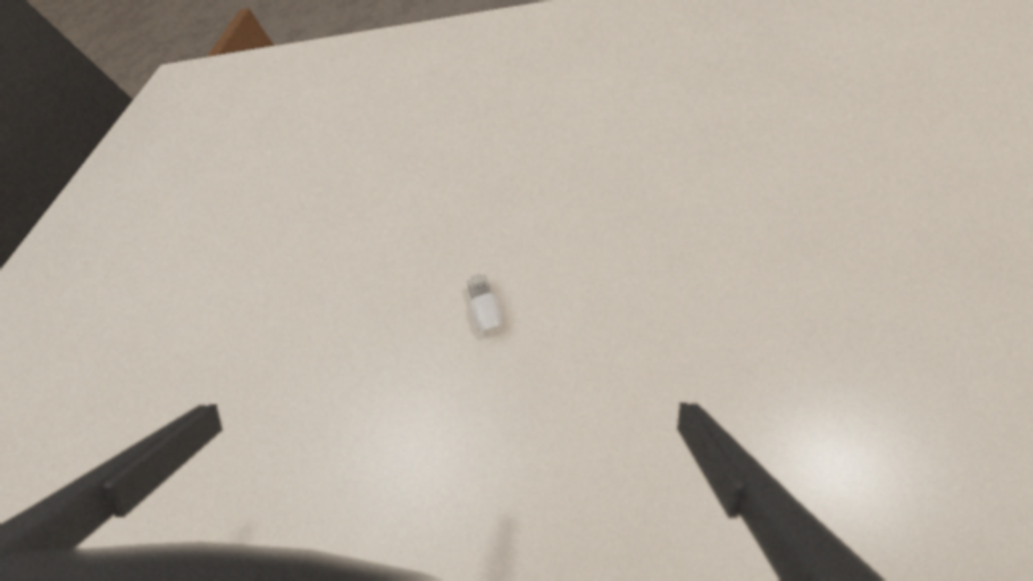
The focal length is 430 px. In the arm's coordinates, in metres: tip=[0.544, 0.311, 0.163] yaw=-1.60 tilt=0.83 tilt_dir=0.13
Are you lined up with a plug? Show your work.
Plug: pixel (485, 305)
Where the gripper would land if lowered vertically: (530, 479)
Gap right in the picture ≈ -0.023 m
Gap up in the picture ≈ 0.085 m
Picture right, in the arm's axes = (cos(yaw), sin(yaw)) = (cos(-1.60), sin(-1.60)) = (-0.029, -1.000)
Picture up, in the arm's axes = (-sin(yaw), cos(yaw)) = (1.000, -0.029)
Move = gap right × picture right + gap up × picture up = -0.023 × (-0.029, -1.000) + 0.085 × (1.000, -0.029) = (0.086, 0.021) m
New position = tip + move = (0.544, 0.311) + (0.086, 0.021) = (0.630, 0.332) m
Length of the move = √(0.086² + 0.021²) = 0.089 m
Lined up (within 0.02 m)? 0.089 ≥ 0.02, so no
